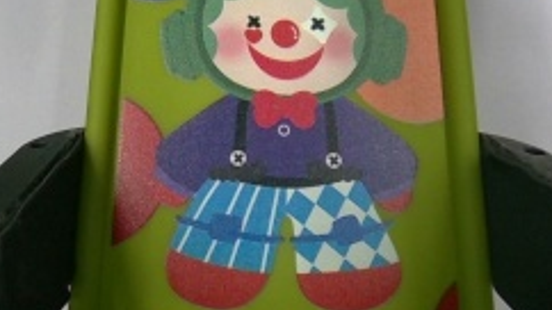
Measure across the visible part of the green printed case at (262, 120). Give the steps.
True span: about 6.3 cm
Endpoints: (90, 120), (473, 120)
Span in the image = 473 - 90 = 383 px
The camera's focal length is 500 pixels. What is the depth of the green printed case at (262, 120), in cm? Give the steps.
Distance from the camera = focal length * true span / span in the image = 500 * 6.3 / 383 = 8.2 cm
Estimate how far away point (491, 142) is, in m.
0.081
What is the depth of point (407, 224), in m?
0.078
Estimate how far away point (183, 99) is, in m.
0.083
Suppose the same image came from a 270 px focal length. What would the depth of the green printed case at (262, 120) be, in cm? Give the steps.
Distance from the camera = focal length * true span / span in the image = 270 * 6.3 / 383 = 4.4 cm
